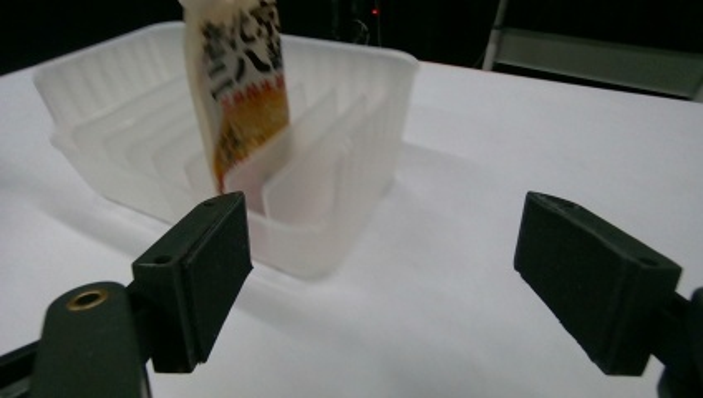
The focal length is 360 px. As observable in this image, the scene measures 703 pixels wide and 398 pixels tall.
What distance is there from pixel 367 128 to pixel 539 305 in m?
0.138

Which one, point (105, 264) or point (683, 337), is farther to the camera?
point (105, 264)

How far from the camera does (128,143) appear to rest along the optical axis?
0.230 m

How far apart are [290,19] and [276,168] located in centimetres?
149.5

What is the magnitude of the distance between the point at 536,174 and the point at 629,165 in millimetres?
83

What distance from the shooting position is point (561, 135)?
0.333m

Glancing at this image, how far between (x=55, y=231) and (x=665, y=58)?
191.1cm

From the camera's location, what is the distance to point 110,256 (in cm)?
23.4

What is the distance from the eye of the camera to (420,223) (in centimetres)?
25.1

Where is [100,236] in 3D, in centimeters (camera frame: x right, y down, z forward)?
(-17.3, 2.6, 24.7)

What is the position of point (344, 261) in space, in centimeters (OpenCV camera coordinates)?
(-0.4, 3.9, 22.7)

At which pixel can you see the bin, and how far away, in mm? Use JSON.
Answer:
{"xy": [349, 191], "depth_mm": 182}

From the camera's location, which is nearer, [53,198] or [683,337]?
[683,337]

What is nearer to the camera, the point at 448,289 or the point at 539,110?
the point at 448,289

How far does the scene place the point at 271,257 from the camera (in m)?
0.209

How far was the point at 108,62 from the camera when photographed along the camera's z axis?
0.895 ft

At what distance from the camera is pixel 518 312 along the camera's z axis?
198mm

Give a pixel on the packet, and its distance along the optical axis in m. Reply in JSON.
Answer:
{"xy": [239, 92], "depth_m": 0.194}

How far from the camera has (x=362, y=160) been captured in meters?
0.186
